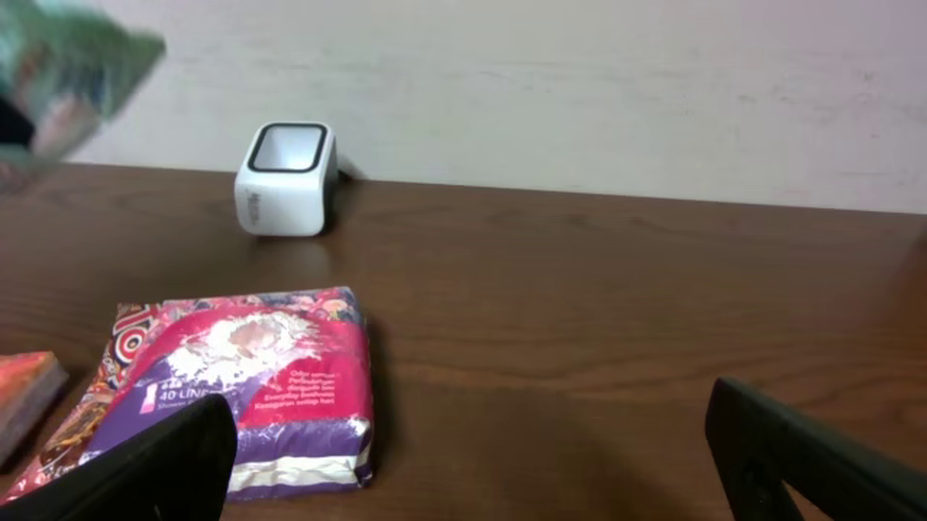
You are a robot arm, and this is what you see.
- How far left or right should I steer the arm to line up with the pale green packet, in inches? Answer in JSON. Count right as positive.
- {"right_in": -7.3}
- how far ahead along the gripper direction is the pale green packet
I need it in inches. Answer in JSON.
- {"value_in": 6.7}
